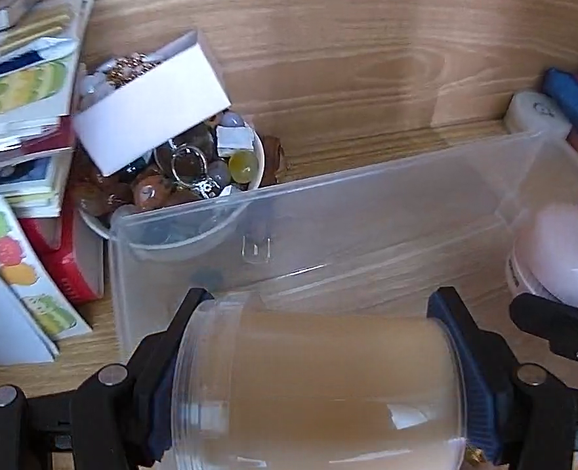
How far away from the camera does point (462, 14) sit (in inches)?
9.67

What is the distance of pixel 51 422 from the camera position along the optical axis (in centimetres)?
7.0

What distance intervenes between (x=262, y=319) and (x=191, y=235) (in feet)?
0.328

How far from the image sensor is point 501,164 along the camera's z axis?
22.1cm

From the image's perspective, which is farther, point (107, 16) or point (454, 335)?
point (107, 16)

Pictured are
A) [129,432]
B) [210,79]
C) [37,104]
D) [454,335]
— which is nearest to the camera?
[129,432]

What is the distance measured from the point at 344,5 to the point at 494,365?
227mm

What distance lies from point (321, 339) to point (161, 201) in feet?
0.411

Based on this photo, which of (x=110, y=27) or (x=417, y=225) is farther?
(x=417, y=225)

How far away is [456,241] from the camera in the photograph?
25.3 cm

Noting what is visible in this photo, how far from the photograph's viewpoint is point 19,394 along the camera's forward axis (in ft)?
0.236

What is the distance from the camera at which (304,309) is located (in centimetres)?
22.4

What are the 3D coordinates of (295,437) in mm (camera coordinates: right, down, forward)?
(1, 43, 78)

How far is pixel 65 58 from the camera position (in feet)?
0.438

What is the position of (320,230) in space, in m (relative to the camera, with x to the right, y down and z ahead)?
(0.017, -0.002, 0.213)

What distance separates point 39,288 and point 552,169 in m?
0.300

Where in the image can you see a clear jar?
(317, 413)

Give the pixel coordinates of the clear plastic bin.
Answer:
(390, 188)

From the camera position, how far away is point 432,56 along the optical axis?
0.886ft
